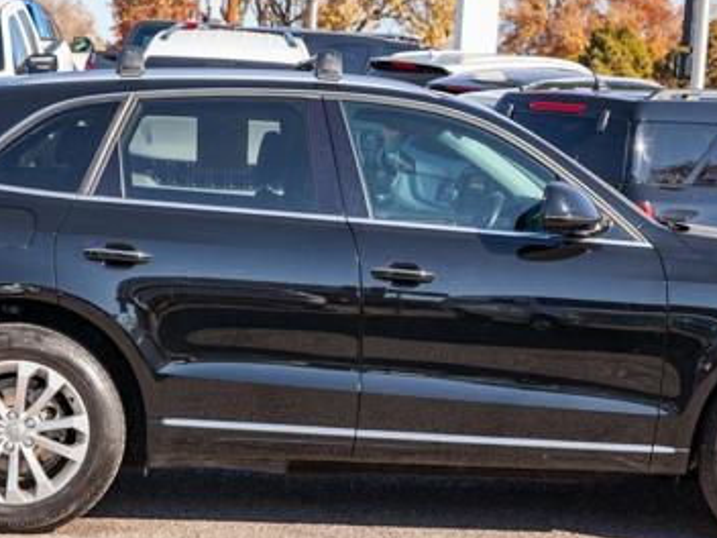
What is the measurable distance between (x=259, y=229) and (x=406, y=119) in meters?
0.73

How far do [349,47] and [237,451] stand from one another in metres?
15.0

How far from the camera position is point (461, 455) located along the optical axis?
6.45 meters

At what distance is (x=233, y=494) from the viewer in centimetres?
718

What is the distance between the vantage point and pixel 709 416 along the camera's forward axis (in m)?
6.60

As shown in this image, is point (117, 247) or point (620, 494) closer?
point (117, 247)

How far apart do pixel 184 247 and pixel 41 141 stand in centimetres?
70

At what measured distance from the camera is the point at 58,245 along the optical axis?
6.34 m

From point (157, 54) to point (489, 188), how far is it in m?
9.81

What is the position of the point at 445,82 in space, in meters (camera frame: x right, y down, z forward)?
(0.71, -1.53, 14.33)

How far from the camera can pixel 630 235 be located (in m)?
6.59

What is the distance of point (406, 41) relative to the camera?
22.4 metres

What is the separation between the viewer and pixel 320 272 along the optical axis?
250 inches

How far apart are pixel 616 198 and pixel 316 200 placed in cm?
115

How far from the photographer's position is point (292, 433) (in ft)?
21.0

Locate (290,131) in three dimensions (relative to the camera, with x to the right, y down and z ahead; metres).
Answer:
(-0.26, -0.52, 6.58)

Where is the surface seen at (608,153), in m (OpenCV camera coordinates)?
(1.44, -0.66, 10.04)

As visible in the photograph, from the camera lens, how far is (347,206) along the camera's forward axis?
6484mm

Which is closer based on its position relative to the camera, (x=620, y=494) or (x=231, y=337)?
(x=231, y=337)

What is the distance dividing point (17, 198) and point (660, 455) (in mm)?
2580

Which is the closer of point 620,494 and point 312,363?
point 312,363
